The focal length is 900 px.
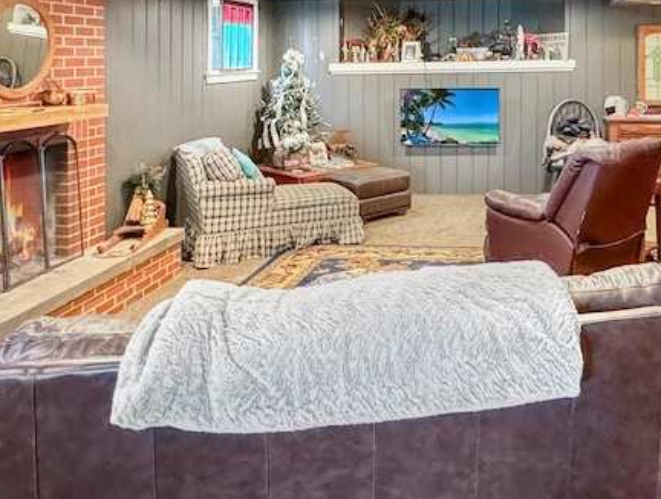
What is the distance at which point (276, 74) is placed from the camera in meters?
9.24

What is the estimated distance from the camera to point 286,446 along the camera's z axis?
1.82m

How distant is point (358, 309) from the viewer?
183cm

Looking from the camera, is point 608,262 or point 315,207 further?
point 315,207

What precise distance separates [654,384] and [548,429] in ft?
0.86

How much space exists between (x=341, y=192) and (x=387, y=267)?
118cm

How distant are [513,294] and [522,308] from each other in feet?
0.14

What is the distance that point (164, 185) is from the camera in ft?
21.7

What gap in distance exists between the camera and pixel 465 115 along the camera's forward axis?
9.20 meters

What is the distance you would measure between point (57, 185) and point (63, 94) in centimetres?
54

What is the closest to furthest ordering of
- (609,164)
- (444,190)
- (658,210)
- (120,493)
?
1. (120,493)
2. (609,164)
3. (658,210)
4. (444,190)

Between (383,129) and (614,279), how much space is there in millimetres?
7327

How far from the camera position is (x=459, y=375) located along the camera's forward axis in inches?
71.8

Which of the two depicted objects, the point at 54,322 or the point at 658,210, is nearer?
the point at 54,322

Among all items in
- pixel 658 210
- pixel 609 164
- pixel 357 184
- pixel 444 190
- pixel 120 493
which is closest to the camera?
pixel 120 493

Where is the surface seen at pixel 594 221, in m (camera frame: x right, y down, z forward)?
(1.37, -0.15, 4.68)

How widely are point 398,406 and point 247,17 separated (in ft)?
23.0

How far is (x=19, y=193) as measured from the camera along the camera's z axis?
4.71 metres

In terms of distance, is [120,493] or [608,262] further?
[608,262]

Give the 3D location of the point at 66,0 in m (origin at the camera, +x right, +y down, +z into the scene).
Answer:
(-1.46, -1.38, 5.07)

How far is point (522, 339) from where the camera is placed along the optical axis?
1.84 meters

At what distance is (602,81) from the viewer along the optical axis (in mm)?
8893

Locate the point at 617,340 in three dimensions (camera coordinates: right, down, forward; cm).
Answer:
(62, 20, 194)
